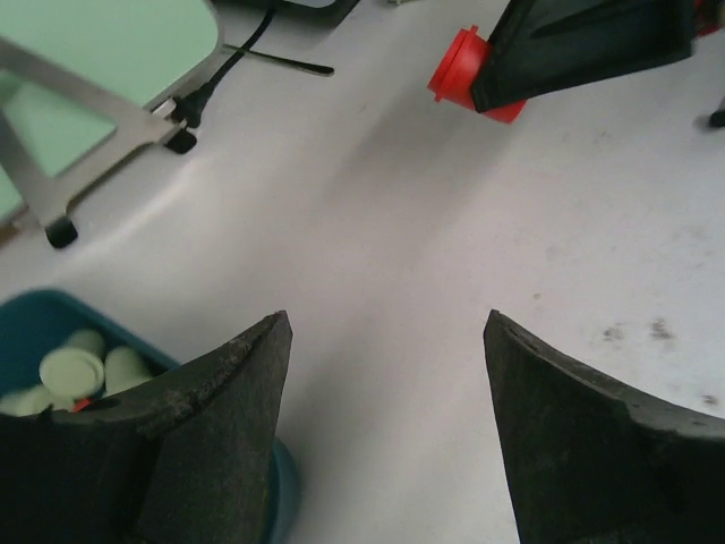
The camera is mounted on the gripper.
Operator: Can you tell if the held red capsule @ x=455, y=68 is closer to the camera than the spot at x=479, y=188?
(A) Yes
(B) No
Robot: A
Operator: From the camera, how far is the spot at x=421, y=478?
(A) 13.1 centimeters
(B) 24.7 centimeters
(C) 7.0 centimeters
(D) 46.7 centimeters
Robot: B
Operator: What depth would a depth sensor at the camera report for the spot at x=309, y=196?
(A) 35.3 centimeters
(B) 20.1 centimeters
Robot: A
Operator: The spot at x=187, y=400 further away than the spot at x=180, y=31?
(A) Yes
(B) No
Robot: B
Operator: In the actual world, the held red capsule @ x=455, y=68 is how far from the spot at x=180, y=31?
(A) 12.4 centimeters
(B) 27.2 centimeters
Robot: B
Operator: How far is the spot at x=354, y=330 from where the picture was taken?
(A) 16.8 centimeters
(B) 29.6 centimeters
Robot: B
